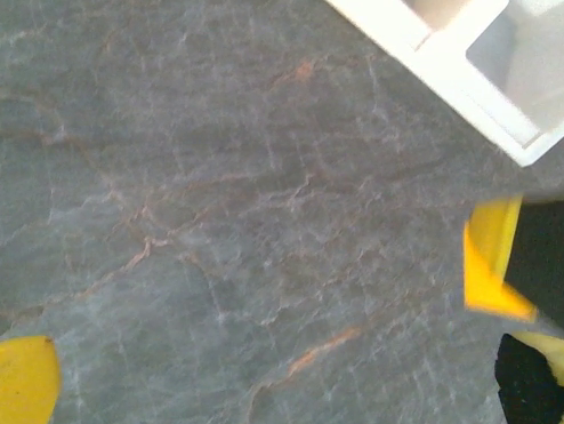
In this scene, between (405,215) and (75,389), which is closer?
(75,389)

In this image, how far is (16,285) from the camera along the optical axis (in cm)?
19.0

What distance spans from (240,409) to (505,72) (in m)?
0.37

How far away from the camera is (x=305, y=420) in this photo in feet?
0.81

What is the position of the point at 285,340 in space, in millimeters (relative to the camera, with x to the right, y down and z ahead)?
(2, 70, 251)

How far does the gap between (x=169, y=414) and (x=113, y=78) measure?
168mm

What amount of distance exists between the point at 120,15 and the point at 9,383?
21.1cm

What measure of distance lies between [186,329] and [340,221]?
0.12 metres

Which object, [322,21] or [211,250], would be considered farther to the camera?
[322,21]

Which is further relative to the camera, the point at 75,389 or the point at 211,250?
the point at 211,250

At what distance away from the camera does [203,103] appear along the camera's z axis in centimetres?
25.1

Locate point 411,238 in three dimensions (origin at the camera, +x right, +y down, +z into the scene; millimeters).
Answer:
(89, 18, 314)

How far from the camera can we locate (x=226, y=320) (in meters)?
0.23

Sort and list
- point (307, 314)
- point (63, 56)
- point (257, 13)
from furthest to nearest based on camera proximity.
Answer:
point (257, 13)
point (307, 314)
point (63, 56)

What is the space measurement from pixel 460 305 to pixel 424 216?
0.07 m

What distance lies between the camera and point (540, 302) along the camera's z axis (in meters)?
0.17

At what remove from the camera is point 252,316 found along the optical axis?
24.3cm

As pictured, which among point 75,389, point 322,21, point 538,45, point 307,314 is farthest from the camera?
point 538,45

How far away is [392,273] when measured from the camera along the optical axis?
0.30 m

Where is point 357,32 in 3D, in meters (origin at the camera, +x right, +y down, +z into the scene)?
(0.056, -0.132, 0.327)

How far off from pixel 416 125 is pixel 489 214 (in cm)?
16.3

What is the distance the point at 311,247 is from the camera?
0.886 feet

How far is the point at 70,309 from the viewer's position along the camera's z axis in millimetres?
199
